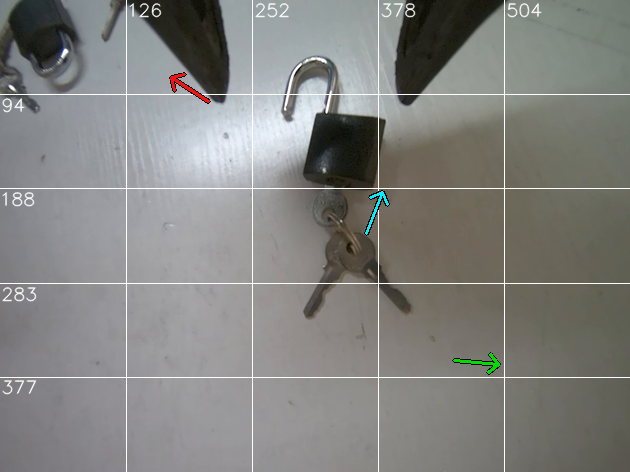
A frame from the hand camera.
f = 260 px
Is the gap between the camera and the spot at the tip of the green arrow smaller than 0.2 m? Yes
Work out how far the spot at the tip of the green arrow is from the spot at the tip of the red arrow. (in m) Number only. 0.207
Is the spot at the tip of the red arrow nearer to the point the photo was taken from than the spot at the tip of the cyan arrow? No
